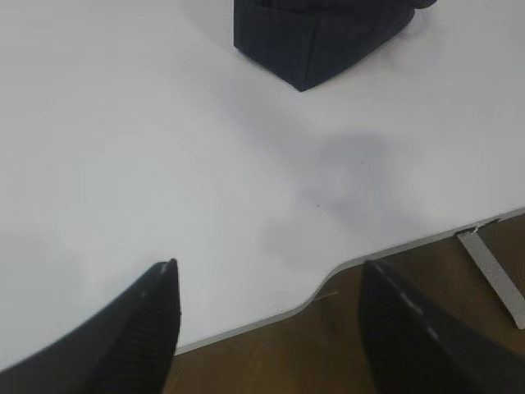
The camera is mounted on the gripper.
> Relative to the gripper, how far over to the left or right is the lunch bag seen at (x=316, y=37)?
About 5.3 cm right, I think.
> If the gripper moves 20 cm in the direction it points, is it still short of the lunch bag seen at (x=316, y=37), or not? Write 1 for yes and 0 for no.
1
